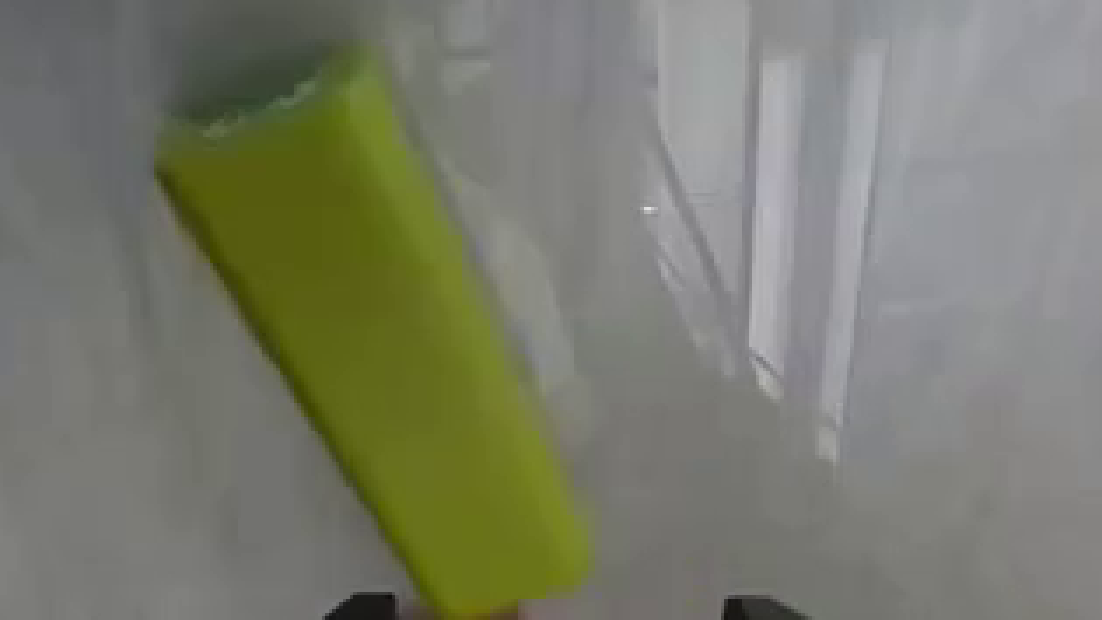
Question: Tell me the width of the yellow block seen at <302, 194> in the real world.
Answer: 2.5 centimeters

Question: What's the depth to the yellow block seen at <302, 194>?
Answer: 11.6 centimeters

